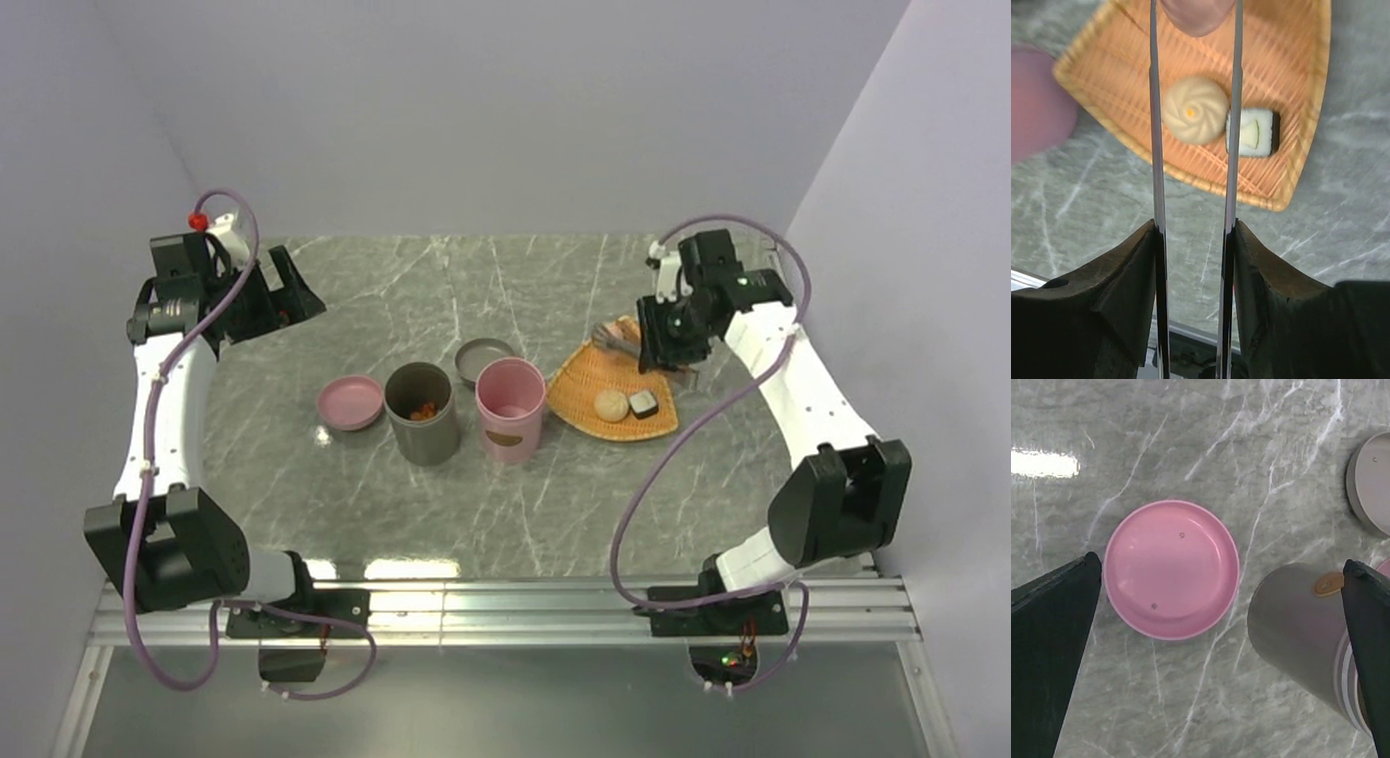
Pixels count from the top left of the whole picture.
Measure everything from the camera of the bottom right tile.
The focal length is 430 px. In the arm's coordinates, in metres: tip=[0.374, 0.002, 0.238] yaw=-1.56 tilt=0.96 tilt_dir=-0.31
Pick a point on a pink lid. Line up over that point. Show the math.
Pink lid: at (1169, 569)
Where the gripper would land: (1122, 539)
Error right in the picture: about 0.041 m
Error up in the picture: about -0.025 m
Picture right, in the arm's axes = (cos(yaw), sin(yaw)) = (cos(-1.56), sin(-1.56)) = (0.011, -1.000)
Picture up, in the arm's axes = (-sin(yaw), cos(yaw)) = (1.000, 0.011)
Move = error right * picture right + error up * picture up = 0.041 * (0.011, -1.000) + (-0.025) * (1.000, 0.011) = (-0.025, -0.041) m
New position = tip + move = (0.374, 0.002) + (-0.025, -0.041) = (0.349, -0.039) m
Length of the move = sqrt((-0.025)^2 + (-0.041)^2) = 0.048 m
Already lined up (within 0.02 m)? 0.048 >= 0.02, so no
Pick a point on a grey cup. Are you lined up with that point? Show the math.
Grey cup: at (1309, 629)
Where the gripper would land: (1122, 539)
Error right in the picture: about 0.123 m
Error up in the picture: about -0.063 m
Picture right, in the arm's axes = (cos(yaw), sin(yaw)) = (cos(-1.56), sin(-1.56)) = (0.011, -1.000)
Picture up, in the arm's axes = (-sin(yaw), cos(yaw)) = (1.000, 0.011)
Move = error right * picture right + error up * picture up = 0.123 * (0.011, -1.000) + (-0.063) * (1.000, 0.011) = (-0.062, -0.124) m
New position = tip + move = (0.374, 0.002) + (-0.062, -0.124) = (0.312, -0.122) m
Length of the move = sqrt((-0.062)^2 + (-0.124)^2) = 0.139 m
Lined up (within 0.02 m)? 0.139 >= 0.02, so no
